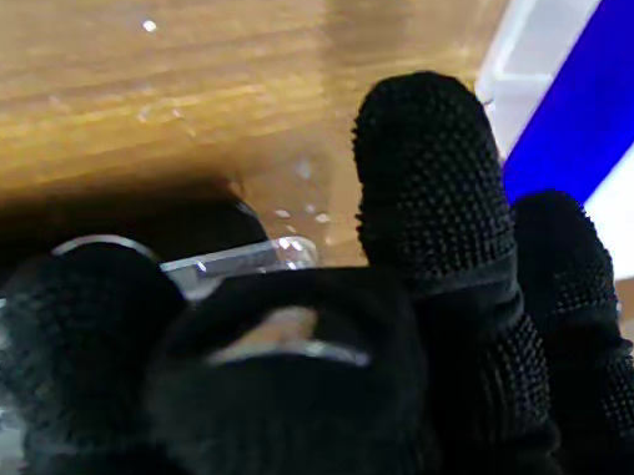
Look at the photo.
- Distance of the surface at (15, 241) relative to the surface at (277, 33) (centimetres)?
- 10.1 cm
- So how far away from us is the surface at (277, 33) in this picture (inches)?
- 7.1 in
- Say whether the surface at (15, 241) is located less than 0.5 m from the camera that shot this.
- yes
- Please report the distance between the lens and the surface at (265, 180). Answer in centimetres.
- 23.0 cm
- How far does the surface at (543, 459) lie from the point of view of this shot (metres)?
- 0.089 m
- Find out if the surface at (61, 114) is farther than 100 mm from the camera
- yes
